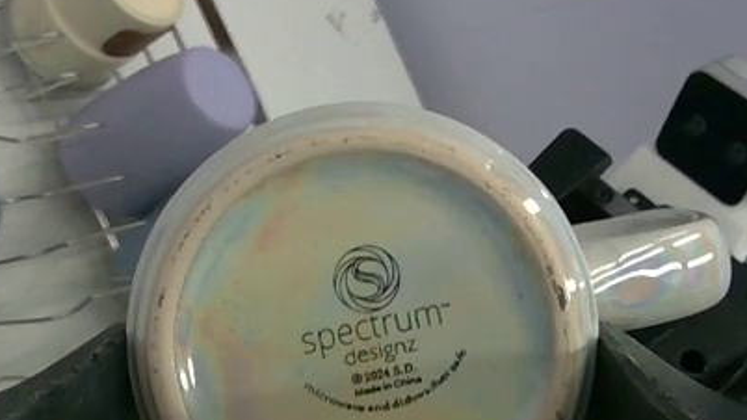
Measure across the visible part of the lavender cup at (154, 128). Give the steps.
True size: about 12.2 cm
Endpoints: (83, 195), (230, 58)
Size in the image = sqrt((230 - 83)^2 + (195 - 58)^2) = 201 px
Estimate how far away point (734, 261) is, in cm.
24.8
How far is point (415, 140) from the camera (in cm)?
12.7
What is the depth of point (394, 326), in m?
0.131
